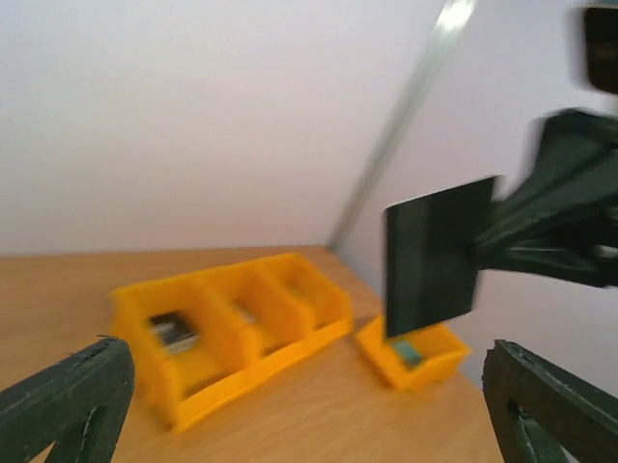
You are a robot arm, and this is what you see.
<question>Need the farther of the surface at <375, 413> and the surface at <294, 434> from the camera.</question>
<answer>The surface at <375, 413>.</answer>
<question>Find which of the surface at <144, 18> and the surface at <411, 274> lies farther from the camera.</question>
<answer>The surface at <144, 18>.</answer>
<question>Can you tell me which is farther away, the surface at <126, 387> or the surface at <200, 273>?</question>
<answer>The surface at <200, 273>.</answer>
<question>What distance separates the surface at <87, 174> from the camera? No need to be exact.</question>
<answer>~54 cm.</answer>
<question>distance from the surface at <411, 274> to the surface at <294, 434>? No need to be exact.</question>
<answer>~39 cm.</answer>
